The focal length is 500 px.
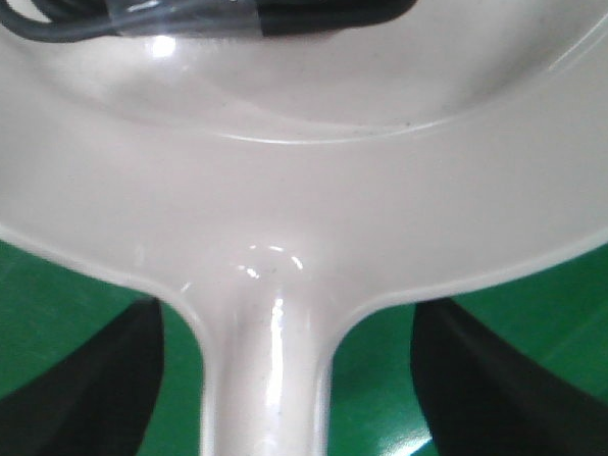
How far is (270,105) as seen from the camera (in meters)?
0.137

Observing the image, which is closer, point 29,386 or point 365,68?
point 29,386

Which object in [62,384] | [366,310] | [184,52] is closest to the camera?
[62,384]

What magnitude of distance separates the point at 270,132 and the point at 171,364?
115 millimetres

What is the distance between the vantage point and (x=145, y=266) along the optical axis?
0.358 feet

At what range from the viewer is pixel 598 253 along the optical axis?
17.8 centimetres

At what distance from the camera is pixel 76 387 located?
78 millimetres

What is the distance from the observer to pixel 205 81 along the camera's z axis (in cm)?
13.4

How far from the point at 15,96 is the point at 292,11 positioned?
7.1 cm

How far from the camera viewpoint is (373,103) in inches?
5.39

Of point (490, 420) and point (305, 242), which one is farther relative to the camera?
point (305, 242)

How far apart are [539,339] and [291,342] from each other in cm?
12.8

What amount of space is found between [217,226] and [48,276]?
0.097 m

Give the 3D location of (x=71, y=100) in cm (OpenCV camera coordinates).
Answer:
(-6.1, -3.4, 13.0)

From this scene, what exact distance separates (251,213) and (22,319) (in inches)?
4.64

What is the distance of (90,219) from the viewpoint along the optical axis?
11.0cm

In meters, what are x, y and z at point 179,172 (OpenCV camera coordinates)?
(-0.033, -0.014, 0.130)

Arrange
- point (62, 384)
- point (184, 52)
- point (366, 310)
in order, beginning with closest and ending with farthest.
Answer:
point (62, 384), point (366, 310), point (184, 52)

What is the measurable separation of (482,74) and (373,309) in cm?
7.0

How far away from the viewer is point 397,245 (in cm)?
11.5

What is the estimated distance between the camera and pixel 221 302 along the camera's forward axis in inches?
4.28

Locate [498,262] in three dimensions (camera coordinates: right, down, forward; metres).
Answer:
(0.040, 0.007, 0.106)
